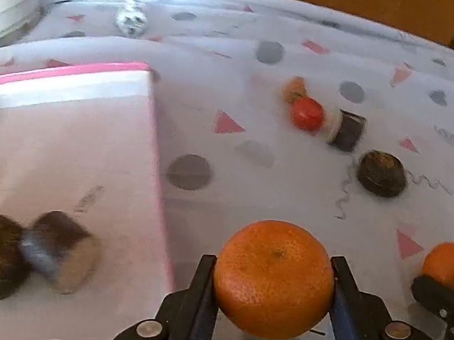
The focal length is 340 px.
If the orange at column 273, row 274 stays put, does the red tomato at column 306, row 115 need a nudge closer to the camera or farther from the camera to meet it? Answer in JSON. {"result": "closer"}
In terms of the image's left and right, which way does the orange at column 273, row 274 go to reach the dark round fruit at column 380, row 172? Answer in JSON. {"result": "right"}
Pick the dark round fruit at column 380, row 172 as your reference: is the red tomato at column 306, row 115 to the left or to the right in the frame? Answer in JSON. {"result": "left"}
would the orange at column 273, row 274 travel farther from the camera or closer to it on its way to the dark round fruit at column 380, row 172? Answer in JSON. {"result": "farther"}
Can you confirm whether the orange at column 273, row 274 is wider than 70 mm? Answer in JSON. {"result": false}
